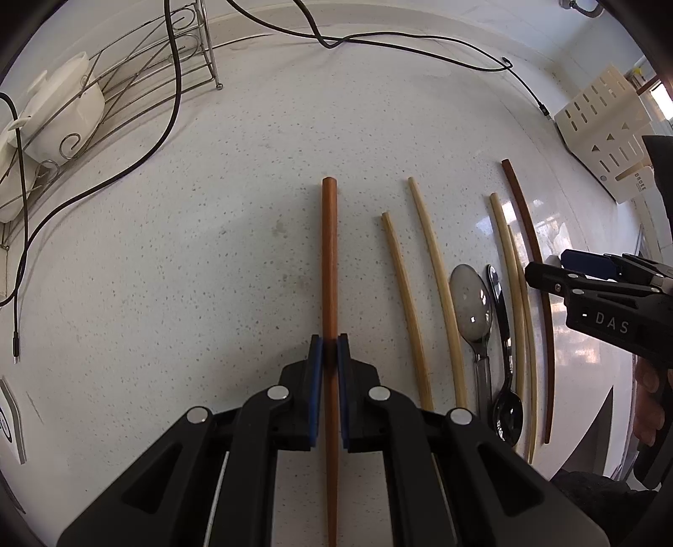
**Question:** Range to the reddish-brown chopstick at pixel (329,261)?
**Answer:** 13.5 centimeters

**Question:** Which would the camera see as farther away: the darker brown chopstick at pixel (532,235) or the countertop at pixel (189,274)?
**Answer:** the darker brown chopstick

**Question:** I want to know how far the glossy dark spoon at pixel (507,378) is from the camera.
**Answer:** 13.5 centimeters

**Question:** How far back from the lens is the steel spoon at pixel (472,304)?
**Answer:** 14.3 centimeters

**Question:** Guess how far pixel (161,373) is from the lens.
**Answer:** 11.7 centimeters

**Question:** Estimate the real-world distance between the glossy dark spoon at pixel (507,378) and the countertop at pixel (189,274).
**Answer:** 20.8 centimeters

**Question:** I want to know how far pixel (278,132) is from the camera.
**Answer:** 15.2 centimeters

